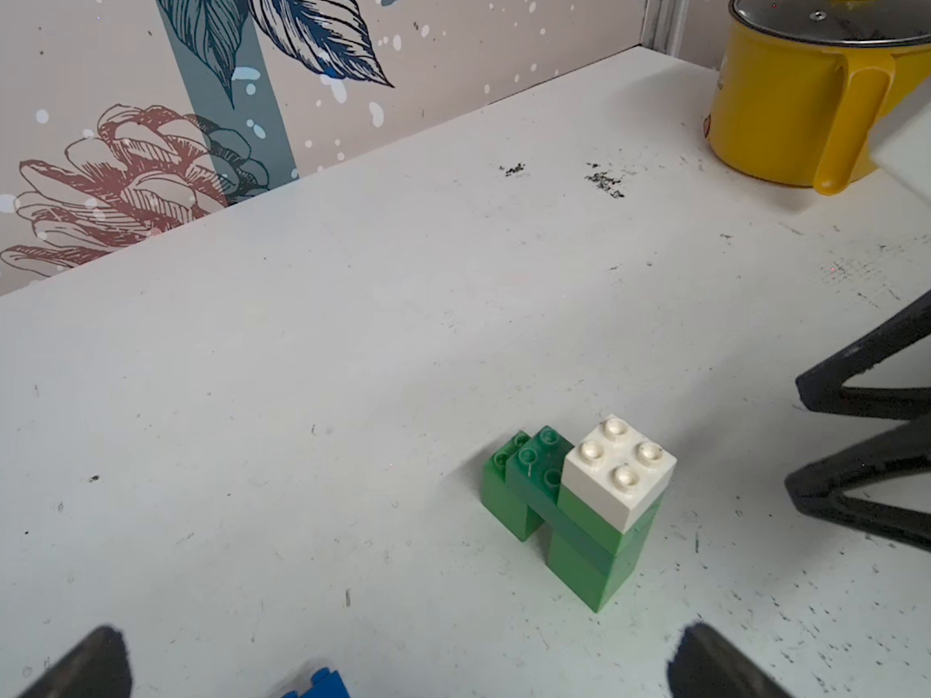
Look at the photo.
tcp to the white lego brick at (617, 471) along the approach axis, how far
The white lego brick at (617, 471) is 11.2 centimeters ahead.

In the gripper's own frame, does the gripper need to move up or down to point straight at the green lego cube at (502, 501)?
In the gripper's frame, pointing straight at the green lego cube at (502, 501) requires the gripper to move down.

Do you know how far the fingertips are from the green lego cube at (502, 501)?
The gap is 22.0 centimeters.

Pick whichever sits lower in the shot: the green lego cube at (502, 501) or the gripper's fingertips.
In the shot, the gripper's fingertips appear lower than the green lego cube at (502, 501).

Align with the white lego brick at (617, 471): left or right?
Right, that's it.

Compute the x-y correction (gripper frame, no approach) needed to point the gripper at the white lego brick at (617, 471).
To center the white lego brick at (617, 471) on the tool axis, the gripper moves 8.8 centimeters right and 5.8 centimeters down.

